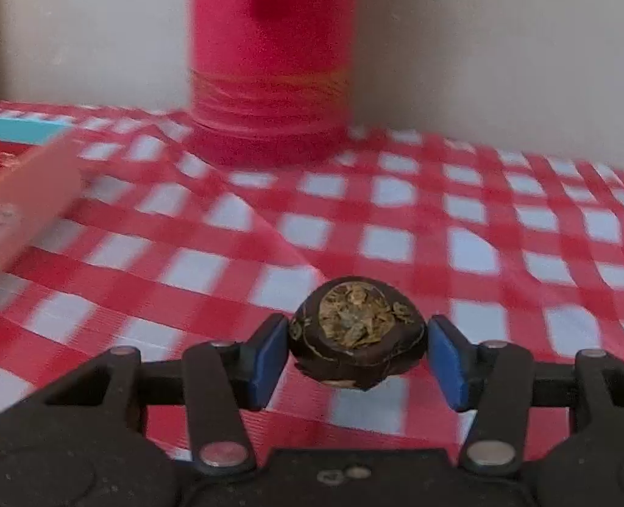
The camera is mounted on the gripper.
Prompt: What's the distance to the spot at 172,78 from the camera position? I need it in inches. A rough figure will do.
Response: Somewhere near 19 inches.

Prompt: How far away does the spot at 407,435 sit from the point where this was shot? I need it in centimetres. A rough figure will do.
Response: The depth is 17 centimetres.

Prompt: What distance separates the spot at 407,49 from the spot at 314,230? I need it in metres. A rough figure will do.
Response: Roughly 0.24 metres.

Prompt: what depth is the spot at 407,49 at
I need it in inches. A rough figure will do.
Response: The depth is 16 inches.

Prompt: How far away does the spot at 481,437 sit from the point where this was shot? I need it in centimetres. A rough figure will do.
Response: Looks like 6 centimetres.

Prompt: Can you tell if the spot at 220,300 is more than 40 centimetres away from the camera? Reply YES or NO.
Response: NO

